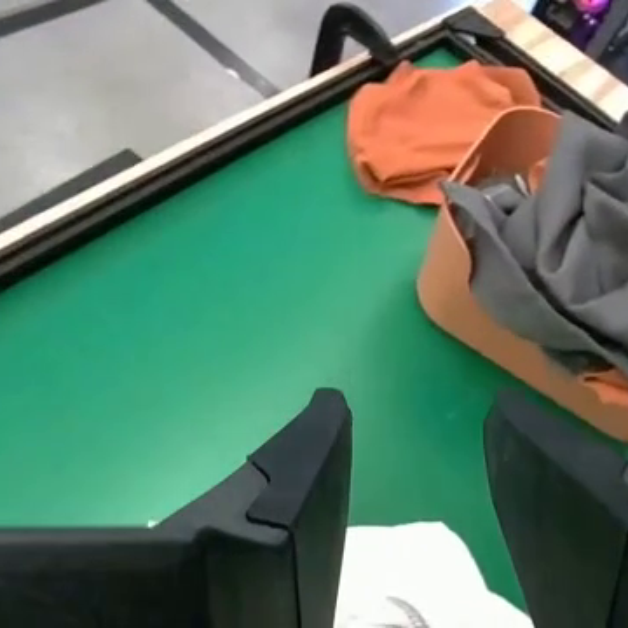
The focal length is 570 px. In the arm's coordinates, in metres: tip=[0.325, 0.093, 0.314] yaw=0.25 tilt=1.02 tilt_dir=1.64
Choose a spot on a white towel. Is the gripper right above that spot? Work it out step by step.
White towel: pixel (400, 585)
Spot straight below the gripper: below the picture
Error right in the picture ≈ 0.063 m
Error up in the picture ≈ 0.012 m
Picture right, in the arm's axes = (cos(yaw), sin(yaw)) = (cos(0.25), sin(0.25)) = (0.969, 0.247)
Picture up, in the arm's axes = (-sin(yaw), cos(yaw)) = (-0.247, 0.969)
Move = error right × picture right + error up × picture up = 0.063 × (0.969, 0.247) + 0.012 × (-0.247, 0.969) = (0.058, 0.027) m
Goal = tip + move = (0.325, 0.093) + (0.058, 0.027) = (0.383, 0.120) m
Length of the move = √(0.058² + 0.027²) = 0.064 m
Lined up (within 0.02 m)? 0.064 ≥ 0.02, so no
